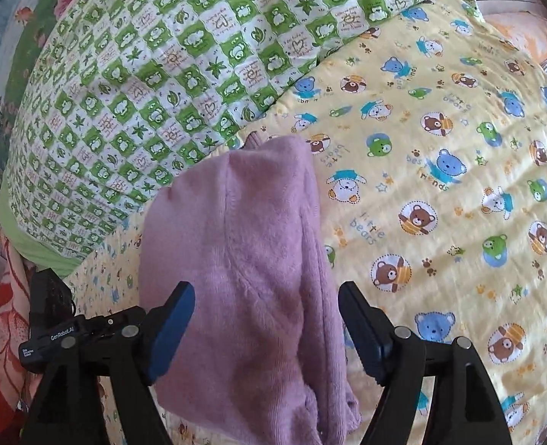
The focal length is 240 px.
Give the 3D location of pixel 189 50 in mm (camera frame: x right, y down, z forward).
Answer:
(-108, -222, 229)

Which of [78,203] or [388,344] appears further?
[78,203]

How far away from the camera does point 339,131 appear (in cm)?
22.8

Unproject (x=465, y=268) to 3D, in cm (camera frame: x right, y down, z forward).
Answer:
(13.6, 3.2, 12.2)

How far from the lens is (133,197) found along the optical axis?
40.7 cm

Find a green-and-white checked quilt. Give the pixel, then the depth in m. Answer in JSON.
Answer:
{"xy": [145, 85], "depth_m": 0.259}

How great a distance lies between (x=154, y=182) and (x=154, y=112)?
145mm

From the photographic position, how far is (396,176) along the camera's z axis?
0.178m

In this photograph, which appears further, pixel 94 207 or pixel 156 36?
pixel 94 207

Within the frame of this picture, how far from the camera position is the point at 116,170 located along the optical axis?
0.349 m

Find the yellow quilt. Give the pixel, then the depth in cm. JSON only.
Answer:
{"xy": [439, 199], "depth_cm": 15.3}

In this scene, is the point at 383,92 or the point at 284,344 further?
the point at 383,92

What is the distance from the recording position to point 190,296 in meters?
0.104

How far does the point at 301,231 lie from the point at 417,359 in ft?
0.414

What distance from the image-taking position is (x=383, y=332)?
71mm

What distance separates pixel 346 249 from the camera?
183 millimetres

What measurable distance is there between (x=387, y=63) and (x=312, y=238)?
0.778 feet

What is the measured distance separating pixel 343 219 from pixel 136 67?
0.327 meters

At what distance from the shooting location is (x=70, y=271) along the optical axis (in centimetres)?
56.4
